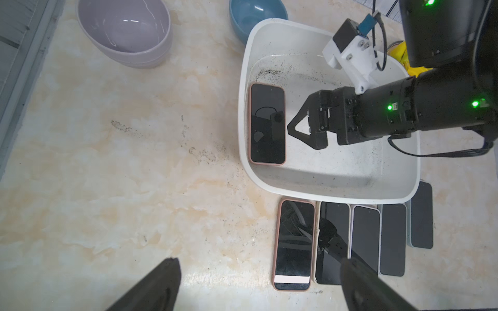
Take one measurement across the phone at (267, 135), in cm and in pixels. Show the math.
True size ≈ 14.4 cm
Opposite edges: (267, 84), (267, 164)
Apparent size = 164 − 84 = 80 px
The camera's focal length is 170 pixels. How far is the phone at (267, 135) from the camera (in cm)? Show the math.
Depth = focal length × true size / apparent size = 170 × 14.4 / 80 = 30.6 cm
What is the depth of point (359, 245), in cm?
35.1
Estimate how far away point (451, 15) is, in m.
0.13
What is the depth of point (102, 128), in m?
0.27
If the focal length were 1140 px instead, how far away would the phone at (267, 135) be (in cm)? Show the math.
Depth = focal length × true size / apparent size = 1140 × 14.4 / 80 = 205.2 cm
